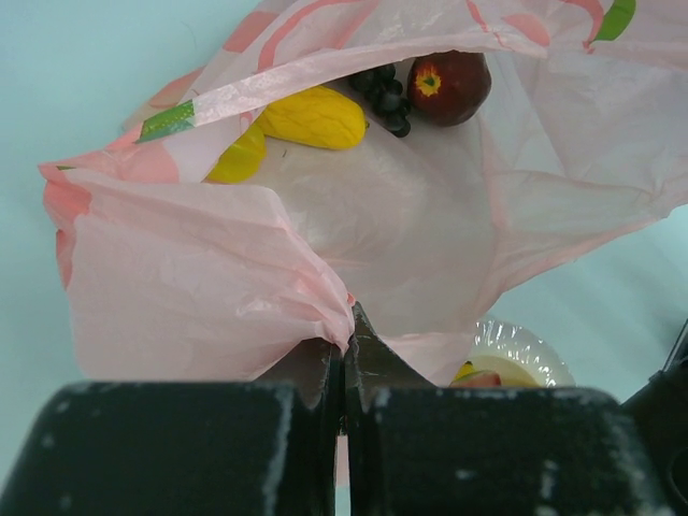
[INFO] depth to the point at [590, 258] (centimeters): 47.1
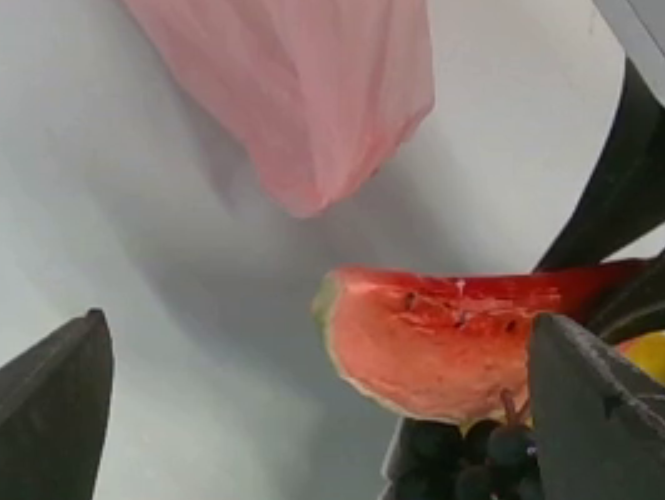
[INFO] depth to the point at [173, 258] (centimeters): 35.8
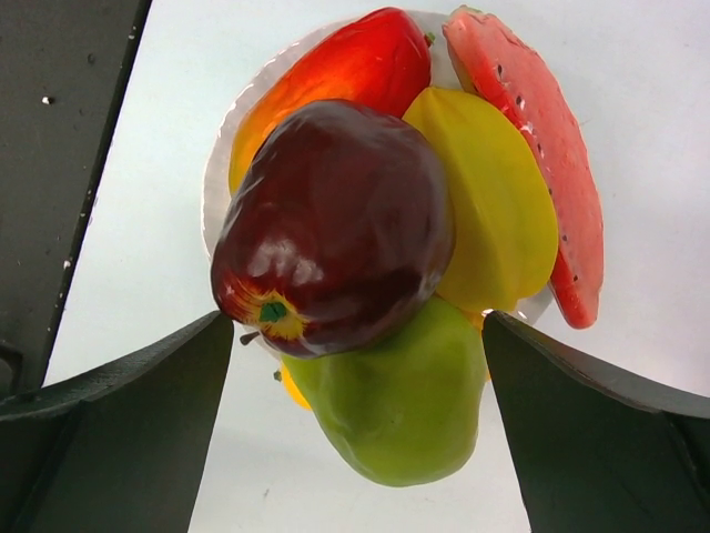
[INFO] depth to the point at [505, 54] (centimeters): 16.7
